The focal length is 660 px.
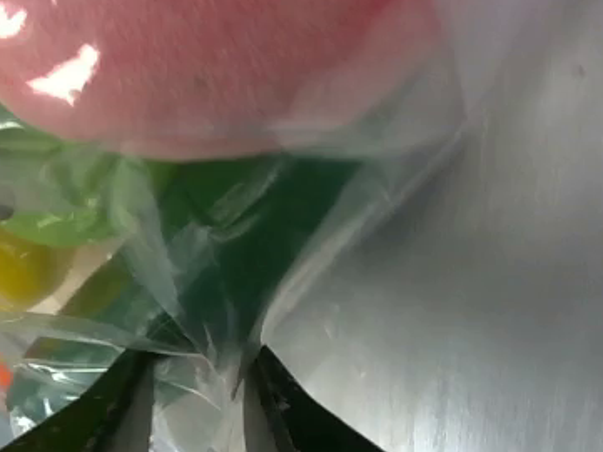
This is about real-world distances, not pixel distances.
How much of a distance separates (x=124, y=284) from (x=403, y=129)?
61mm

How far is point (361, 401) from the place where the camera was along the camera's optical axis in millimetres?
158

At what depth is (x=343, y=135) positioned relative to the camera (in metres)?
0.115

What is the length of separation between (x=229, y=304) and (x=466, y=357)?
4.8 cm

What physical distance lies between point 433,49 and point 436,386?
0.069m

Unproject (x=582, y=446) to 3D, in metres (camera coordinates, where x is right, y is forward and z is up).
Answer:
(0.050, 0.121, -0.040)

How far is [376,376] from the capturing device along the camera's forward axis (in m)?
0.152

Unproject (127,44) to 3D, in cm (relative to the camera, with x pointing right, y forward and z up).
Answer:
(-2.5, 9.3, 2.6)

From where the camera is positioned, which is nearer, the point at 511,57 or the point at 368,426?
the point at 511,57

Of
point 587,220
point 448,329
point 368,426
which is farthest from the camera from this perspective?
point 368,426

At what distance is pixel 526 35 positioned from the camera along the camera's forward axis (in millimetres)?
110

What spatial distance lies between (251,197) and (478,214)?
41mm

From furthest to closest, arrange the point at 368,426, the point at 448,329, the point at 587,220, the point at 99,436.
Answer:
1. the point at 368,426
2. the point at 448,329
3. the point at 587,220
4. the point at 99,436

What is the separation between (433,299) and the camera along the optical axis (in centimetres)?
13.5

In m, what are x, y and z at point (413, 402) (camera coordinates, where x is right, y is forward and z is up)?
(0.024, 0.146, -0.039)

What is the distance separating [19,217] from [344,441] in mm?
79

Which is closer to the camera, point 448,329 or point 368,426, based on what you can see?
point 448,329

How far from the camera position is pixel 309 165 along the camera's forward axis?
12.0 cm

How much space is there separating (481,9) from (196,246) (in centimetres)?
6.3

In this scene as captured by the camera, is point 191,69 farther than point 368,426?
No

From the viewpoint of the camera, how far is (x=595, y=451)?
120 mm

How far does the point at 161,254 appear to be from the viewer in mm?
123

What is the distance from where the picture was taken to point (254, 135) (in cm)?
10.3
